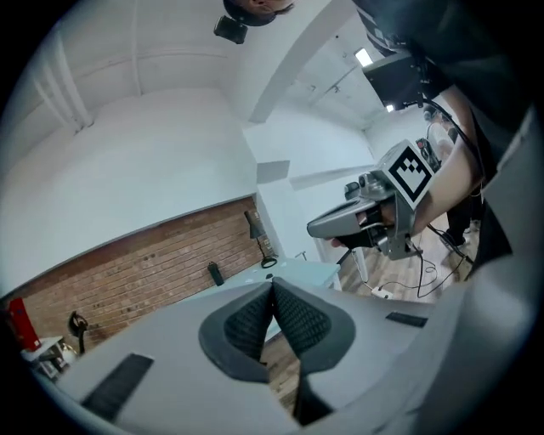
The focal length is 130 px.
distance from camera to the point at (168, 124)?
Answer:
roughly 35.5 in
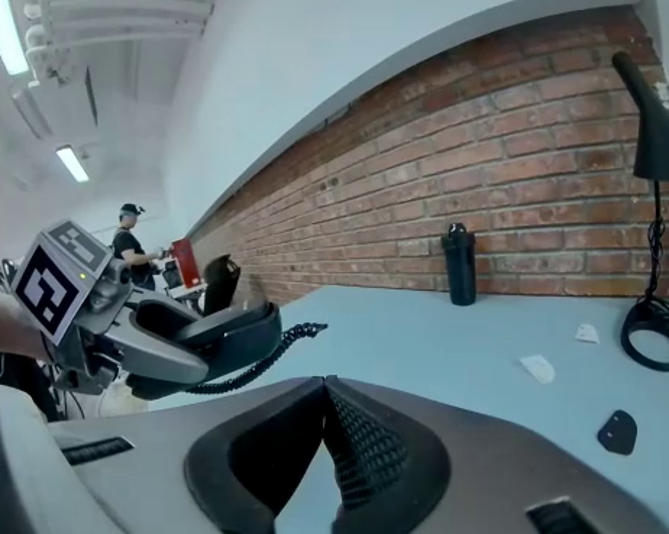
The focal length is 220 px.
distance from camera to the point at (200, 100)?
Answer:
roughly 50.0 in
